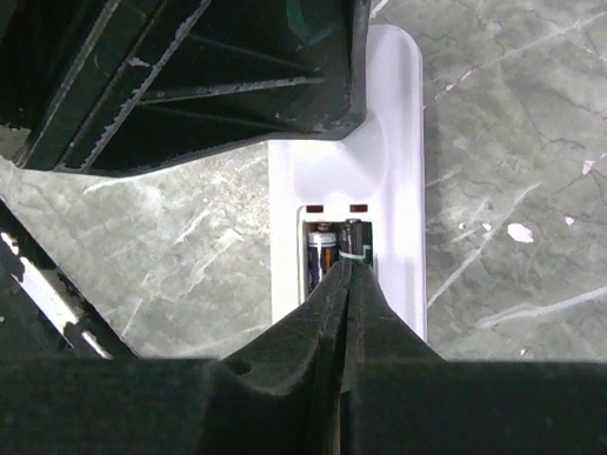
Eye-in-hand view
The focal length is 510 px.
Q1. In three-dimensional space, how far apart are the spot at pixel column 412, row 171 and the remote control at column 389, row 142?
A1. 1.1 cm.

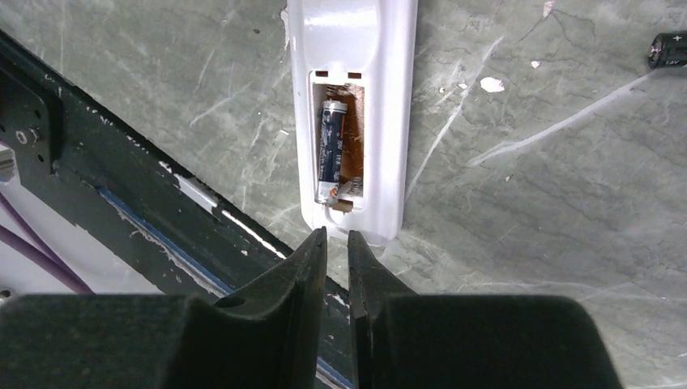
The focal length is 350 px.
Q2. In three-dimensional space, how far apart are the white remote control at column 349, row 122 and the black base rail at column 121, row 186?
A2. 19.9 cm.

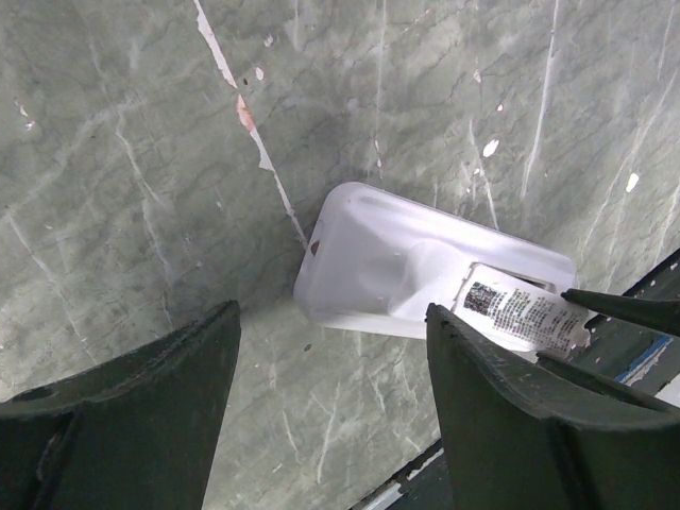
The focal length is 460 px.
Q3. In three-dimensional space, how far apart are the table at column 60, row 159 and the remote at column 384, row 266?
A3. 9.5 cm.

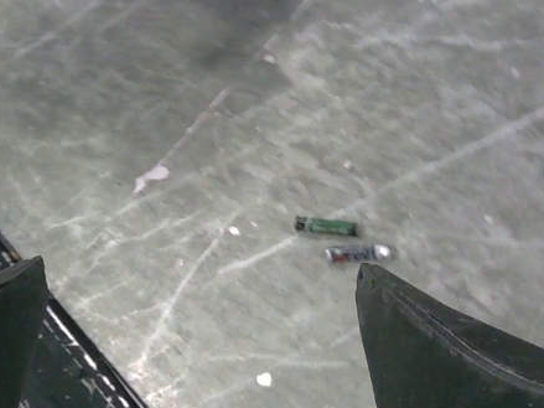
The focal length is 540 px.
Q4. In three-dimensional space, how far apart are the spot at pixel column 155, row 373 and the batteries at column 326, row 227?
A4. 15.9 cm.

